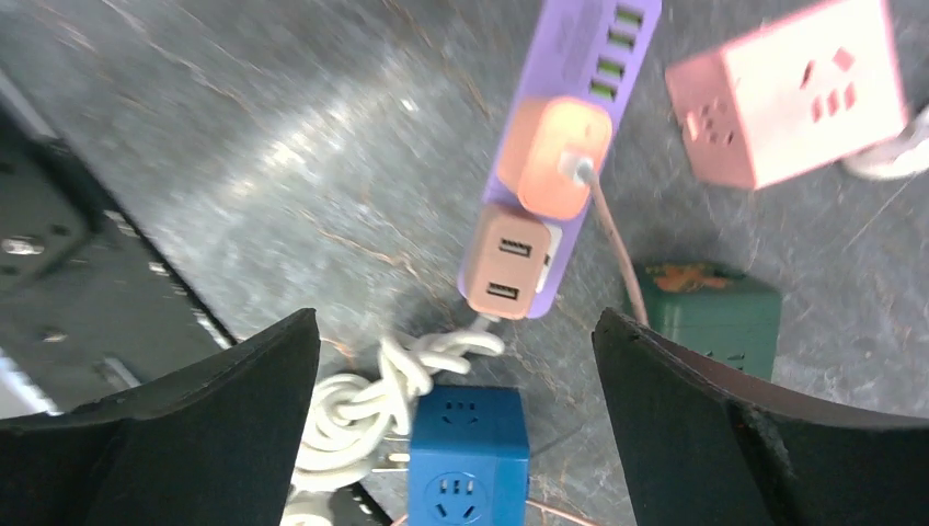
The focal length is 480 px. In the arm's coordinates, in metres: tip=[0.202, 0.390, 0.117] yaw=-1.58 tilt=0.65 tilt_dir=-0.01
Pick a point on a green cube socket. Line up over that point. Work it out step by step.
Green cube socket: pixel (711, 306)
Going straight down, the gripper lands at: (459, 247)
Offset right in the image ~ 0.110 m
Offset up in the image ~ -0.014 m
Image right, in the arm's axes = (cos(yaw), sin(yaw)) = (cos(-1.58), sin(-1.58)) = (-0.009, -1.000)
Image up, in the arm's axes = (-sin(yaw), cos(yaw)) = (1.000, -0.009)
Move = offset right * image right + offset up * image up = 0.110 * (-0.009, -1.000) + (-0.014) * (1.000, -0.009) = (-0.015, -0.110) m
Goal = tip + move = (0.202, 0.390) + (-0.015, -0.110) = (0.187, 0.280) m
Length of the move = sqrt((-0.015)**2 + (-0.110)**2) = 0.111 m
Lined up before the move (within 0.02 m)? 0.111 >= 0.02, so no
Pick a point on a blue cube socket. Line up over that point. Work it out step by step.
Blue cube socket: pixel (469, 443)
Going straight down, the gripper lands at: (459, 247)
Offset right in the image ~ 0.005 m
Offset up in the image ~ -0.086 m
Image right, in the arm's axes = (cos(yaw), sin(yaw)) = (cos(-1.58), sin(-1.58)) = (-0.009, -1.000)
Image up, in the arm's axes = (-sin(yaw), cos(yaw)) = (1.000, -0.009)
Move = offset right * image right + offset up * image up = 0.005 * (-0.009, -1.000) + (-0.086) * (1.000, -0.009) = (-0.086, -0.004) m
Goal = tip + move = (0.202, 0.390) + (-0.086, -0.004) = (0.116, 0.386) m
Length of the move = sqrt((-0.086)**2 + (-0.004)**2) = 0.086 m
Lined up before the move (within 0.02 m)? 0.086 >= 0.02, so no
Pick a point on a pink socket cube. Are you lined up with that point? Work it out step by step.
Pink socket cube: pixel (788, 98)
Going straight down, the gripper lands at: (459, 247)
Offset right in the image ~ 0.127 m
Offset up in the image ~ 0.071 m
Image right, in the arm's axes = (cos(yaw), sin(yaw)) = (cos(-1.58), sin(-1.58)) = (-0.009, -1.000)
Image up, in the arm's axes = (-sin(yaw), cos(yaw)) = (1.000, -0.009)
Move = offset right * image right + offset up * image up = 0.127 * (-0.009, -1.000) + 0.071 * (1.000, -0.009) = (0.070, -0.128) m
Goal = tip + move = (0.202, 0.390) + (0.070, -0.128) = (0.272, 0.262) m
Length of the move = sqrt(0.070**2 + (-0.128)**2) = 0.146 m
Lined up (within 0.02 m)? 0.146 >= 0.02, so no
